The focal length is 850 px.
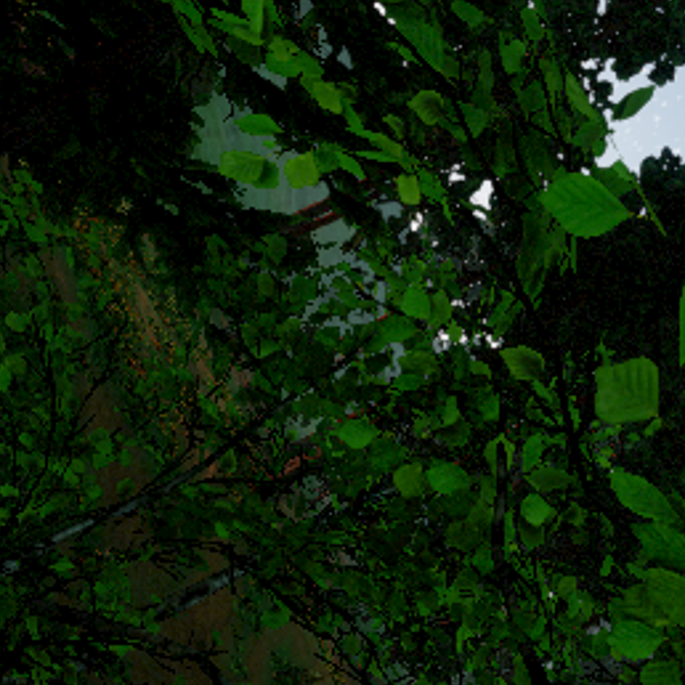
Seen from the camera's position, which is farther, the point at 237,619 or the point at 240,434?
the point at 237,619

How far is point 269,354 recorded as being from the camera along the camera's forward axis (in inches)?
223

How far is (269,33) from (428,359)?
2.14 metres

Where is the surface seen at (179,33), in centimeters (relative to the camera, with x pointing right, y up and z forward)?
(-189, 366, 1218)

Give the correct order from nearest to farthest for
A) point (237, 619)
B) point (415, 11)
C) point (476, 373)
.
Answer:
point (476, 373)
point (415, 11)
point (237, 619)

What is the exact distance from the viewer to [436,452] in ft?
192

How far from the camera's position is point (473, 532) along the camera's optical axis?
5.30 meters

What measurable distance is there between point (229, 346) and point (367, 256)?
2.81 metres

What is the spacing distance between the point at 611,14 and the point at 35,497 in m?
43.2

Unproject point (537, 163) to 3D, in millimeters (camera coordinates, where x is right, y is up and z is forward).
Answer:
(1266, 1085, 5595)

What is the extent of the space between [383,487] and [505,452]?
1259cm

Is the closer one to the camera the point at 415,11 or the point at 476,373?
the point at 476,373

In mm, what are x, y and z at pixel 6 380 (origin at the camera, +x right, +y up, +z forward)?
(-2353, -363, 6671)

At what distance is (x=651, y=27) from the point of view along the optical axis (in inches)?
1588

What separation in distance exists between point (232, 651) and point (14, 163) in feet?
56.0

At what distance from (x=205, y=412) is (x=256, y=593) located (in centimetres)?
2292

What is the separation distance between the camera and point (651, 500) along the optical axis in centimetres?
296

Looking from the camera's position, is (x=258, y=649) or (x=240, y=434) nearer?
(x=240, y=434)

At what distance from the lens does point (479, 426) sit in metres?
5.60

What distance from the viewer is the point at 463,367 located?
5363 mm

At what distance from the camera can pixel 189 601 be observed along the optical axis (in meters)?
17.2

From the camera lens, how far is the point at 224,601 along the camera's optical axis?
1003 inches

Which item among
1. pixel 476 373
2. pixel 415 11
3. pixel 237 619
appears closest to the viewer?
pixel 476 373
